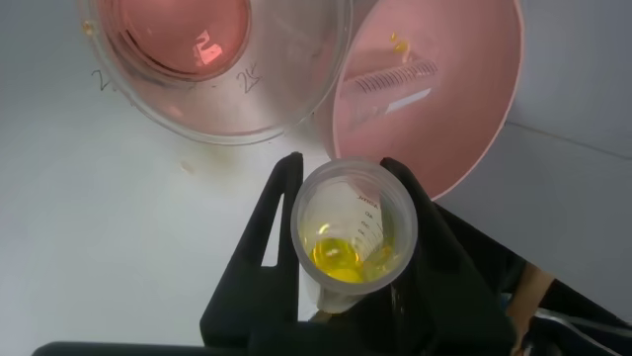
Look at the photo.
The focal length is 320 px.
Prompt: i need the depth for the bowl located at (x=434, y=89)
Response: approximately 24.8 centimetres

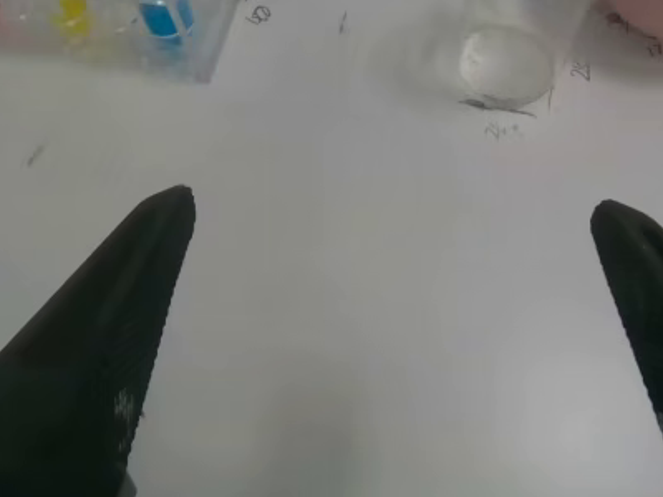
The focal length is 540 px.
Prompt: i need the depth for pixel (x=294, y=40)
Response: approximately 38.3 centimetres

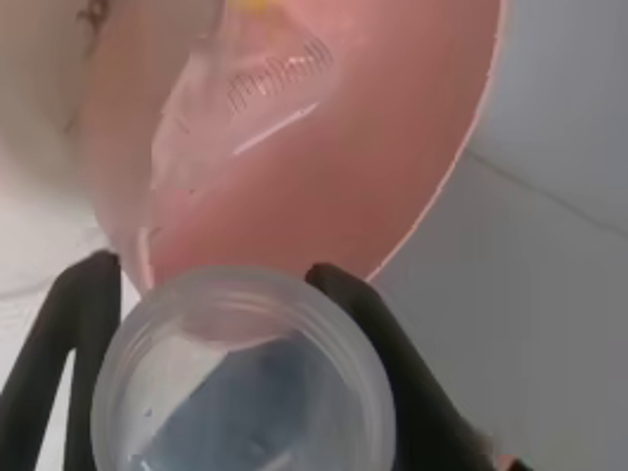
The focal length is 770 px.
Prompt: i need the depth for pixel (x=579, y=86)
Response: approximately 37.0 centimetres

